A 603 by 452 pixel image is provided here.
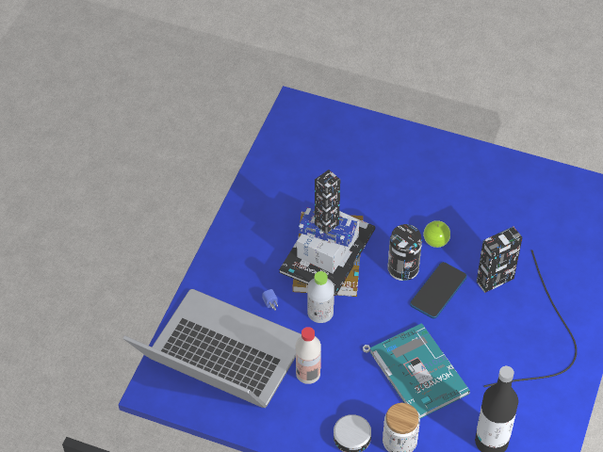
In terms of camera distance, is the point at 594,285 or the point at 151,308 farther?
the point at 151,308

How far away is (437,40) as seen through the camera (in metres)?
5.162

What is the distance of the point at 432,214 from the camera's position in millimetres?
3557

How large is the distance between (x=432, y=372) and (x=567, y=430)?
0.332m

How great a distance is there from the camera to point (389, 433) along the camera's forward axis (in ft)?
10.124

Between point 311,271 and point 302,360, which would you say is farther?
point 311,271

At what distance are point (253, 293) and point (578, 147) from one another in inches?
72.72

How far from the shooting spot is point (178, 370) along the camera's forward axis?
3280mm

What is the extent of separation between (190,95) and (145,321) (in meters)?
0.962

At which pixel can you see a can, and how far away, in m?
(351,433), 3.145 m

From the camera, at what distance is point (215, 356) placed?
329.3cm

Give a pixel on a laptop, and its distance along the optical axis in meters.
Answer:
[224, 347], 3.308 meters

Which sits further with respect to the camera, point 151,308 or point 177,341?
point 151,308

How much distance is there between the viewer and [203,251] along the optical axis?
349.0cm

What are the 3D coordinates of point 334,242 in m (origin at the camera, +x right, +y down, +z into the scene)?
(0.080, 0.040, 3.371)

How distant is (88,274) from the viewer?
4544mm

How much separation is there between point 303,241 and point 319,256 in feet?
0.173

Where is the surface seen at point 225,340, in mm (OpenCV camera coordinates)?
(-179, 270, 3319)

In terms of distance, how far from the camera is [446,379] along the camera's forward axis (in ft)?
10.648
